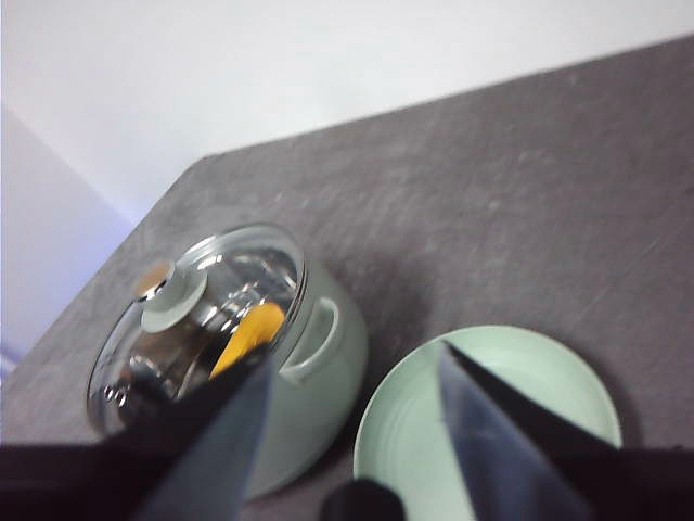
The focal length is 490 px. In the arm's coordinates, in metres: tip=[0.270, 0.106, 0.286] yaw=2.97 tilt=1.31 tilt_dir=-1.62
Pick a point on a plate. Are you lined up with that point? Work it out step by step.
Plate: pixel (542, 375)
Where the gripper would land if it went straight down: below the image
Error right in the image ≈ 0.048 m
Error up in the image ≈ 0.161 m
Image right, in the arm's axes = (cos(yaw), sin(yaw)) = (cos(2.97), sin(2.97)) = (-0.985, 0.171)
Image up, in the arm's axes = (-sin(yaw), cos(yaw)) = (-0.171, -0.985)
Move = error right × image right + error up × image up = 0.048 × (-0.985, 0.171) + 0.161 × (-0.171, -0.985) = (-0.075, -0.150) m
Goal = tip + move = (0.270, 0.106) + (-0.075, -0.150) = (0.195, -0.044) m
Distance to move = √((-0.075)² + (-0.150)²) = 0.168 m
Lined up (within 0.02 m)? 0.168 ≥ 0.02, so no
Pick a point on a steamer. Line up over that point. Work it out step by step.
Steamer: pixel (315, 370)
Where the gripper would land if it went straight down: below the image
Error right in the image ≈ -0.109 m
Error up in the image ≈ 0.156 m
Image right, in the arm's axes = (cos(yaw), sin(yaw)) = (cos(2.97), sin(2.97)) = (-0.985, 0.171)
Image up, in the arm's axes = (-sin(yaw), cos(yaw)) = (-0.171, -0.985)
Move = error right × image right + error up × image up = -0.109 × (-0.985, 0.171) + 0.156 × (-0.171, -0.985) = (0.081, -0.172) m
Goal = tip + move = (0.270, 0.106) + (0.081, -0.172) = (0.351, -0.066) m
Distance to move = √(0.081² + (-0.172)²) = 0.190 m
Lined up already (within 0.02 m)? 0.190 ≥ 0.02, so no
